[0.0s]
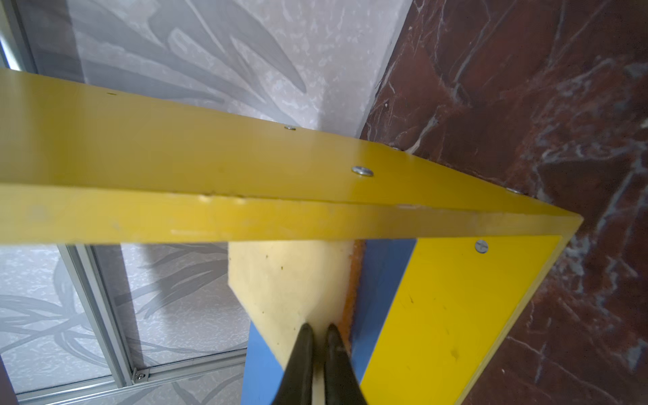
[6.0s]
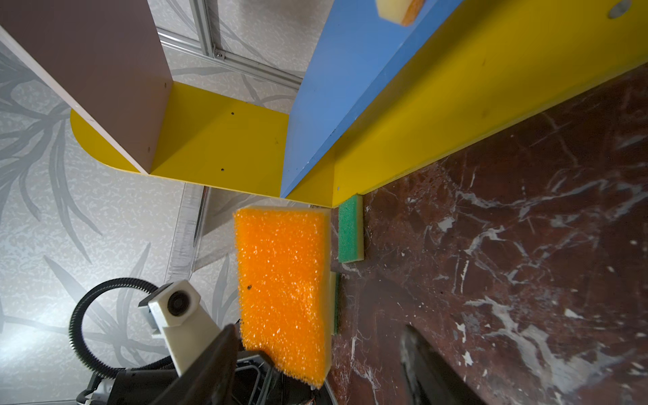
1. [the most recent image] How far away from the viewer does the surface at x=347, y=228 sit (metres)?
0.450 m.
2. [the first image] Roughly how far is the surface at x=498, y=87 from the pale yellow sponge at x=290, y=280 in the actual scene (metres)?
0.212 m.
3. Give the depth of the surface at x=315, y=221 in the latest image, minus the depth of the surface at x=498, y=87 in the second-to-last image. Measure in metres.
-0.037 m.
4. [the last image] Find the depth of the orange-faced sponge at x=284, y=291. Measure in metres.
0.158 m.
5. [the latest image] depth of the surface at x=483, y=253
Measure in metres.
0.217 m.
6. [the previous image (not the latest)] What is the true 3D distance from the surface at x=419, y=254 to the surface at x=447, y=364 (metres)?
0.089 m.
